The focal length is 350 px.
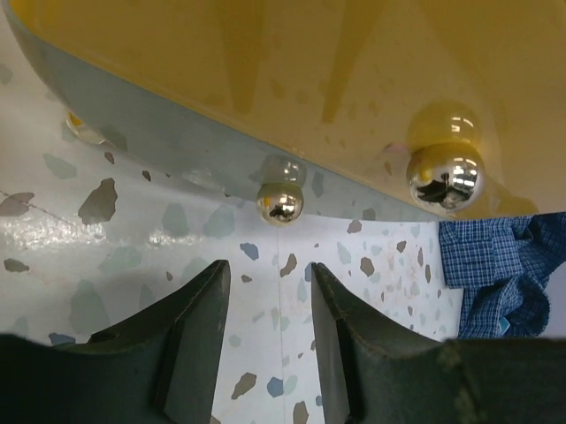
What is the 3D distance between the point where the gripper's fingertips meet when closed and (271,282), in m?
0.086

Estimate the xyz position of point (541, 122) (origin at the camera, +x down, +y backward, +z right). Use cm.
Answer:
(-2.4, -9.0, 6.7)

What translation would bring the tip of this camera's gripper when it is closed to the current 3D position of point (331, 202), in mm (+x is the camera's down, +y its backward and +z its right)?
(-31, -35, 31)

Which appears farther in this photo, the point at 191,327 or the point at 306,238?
the point at 306,238

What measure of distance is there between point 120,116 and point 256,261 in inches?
5.29

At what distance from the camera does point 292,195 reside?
16.0 cm

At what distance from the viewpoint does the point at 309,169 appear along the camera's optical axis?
13.7 cm

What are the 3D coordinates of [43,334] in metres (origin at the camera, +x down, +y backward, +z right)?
(0.051, -0.146, -0.105)

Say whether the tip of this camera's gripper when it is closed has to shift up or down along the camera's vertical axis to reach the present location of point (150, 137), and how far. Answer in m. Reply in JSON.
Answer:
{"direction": "up", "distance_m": 0.053}

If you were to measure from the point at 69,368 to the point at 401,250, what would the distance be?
0.335 metres

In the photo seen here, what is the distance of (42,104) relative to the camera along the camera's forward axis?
6.05 inches

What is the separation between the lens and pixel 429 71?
0.248 ft

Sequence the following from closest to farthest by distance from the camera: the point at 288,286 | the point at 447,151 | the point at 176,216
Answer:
the point at 447,151 < the point at 176,216 < the point at 288,286

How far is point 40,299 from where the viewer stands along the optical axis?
0.146 m

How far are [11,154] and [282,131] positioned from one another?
4.78 inches

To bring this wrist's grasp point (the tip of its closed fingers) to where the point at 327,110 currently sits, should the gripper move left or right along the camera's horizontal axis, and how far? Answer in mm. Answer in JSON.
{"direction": "right", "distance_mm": 19}

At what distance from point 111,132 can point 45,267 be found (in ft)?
0.232

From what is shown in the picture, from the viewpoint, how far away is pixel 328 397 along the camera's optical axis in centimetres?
8.7

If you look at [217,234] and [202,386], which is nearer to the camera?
[202,386]

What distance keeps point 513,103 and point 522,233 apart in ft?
1.635

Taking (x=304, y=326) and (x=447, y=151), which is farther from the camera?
(x=304, y=326)

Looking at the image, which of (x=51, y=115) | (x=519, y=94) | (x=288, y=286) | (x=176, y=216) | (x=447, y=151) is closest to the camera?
(x=519, y=94)

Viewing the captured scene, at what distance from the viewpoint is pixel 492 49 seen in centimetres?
6.8

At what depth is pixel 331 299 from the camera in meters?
0.101

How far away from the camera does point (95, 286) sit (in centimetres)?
16.1

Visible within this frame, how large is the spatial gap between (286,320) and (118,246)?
12.0cm

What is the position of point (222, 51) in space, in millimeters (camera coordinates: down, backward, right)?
(-36, -76, -15)
